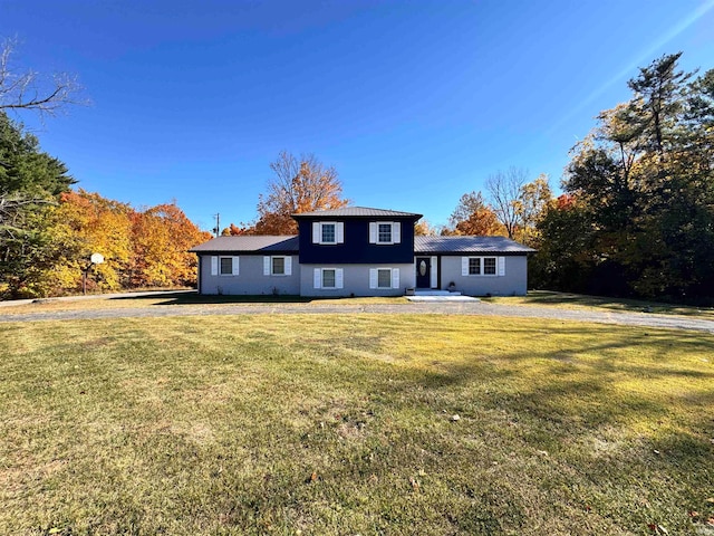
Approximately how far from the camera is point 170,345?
22.5 feet

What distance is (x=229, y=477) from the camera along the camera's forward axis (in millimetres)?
2615

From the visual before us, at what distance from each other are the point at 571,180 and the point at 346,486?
95.6 feet

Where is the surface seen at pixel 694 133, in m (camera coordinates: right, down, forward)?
(20.79, -8.28, 20.03)

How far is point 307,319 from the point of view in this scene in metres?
10.2

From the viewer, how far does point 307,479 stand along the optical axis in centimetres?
261

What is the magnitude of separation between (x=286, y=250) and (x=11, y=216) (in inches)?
501

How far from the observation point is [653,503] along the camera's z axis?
2359mm

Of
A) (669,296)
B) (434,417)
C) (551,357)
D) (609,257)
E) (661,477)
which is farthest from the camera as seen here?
(609,257)

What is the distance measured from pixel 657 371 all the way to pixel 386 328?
17.4ft

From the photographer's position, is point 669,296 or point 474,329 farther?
point 669,296

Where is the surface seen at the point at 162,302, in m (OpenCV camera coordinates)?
(-9.64, 1.69, 16.11)

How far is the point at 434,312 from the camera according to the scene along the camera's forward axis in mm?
11953

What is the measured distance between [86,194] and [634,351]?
3616cm

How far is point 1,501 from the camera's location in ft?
7.66

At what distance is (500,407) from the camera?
394 cm

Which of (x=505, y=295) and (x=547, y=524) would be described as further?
(x=505, y=295)

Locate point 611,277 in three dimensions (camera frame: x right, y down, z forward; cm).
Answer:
(1771, 66, 2259)

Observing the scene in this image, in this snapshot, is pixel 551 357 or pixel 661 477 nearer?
pixel 661 477

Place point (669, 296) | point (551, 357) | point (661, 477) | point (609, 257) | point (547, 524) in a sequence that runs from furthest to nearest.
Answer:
point (609, 257) → point (669, 296) → point (551, 357) → point (661, 477) → point (547, 524)

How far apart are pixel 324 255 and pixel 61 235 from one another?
1640 centimetres

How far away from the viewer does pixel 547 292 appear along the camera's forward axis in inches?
886

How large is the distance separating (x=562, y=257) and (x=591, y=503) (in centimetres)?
2667
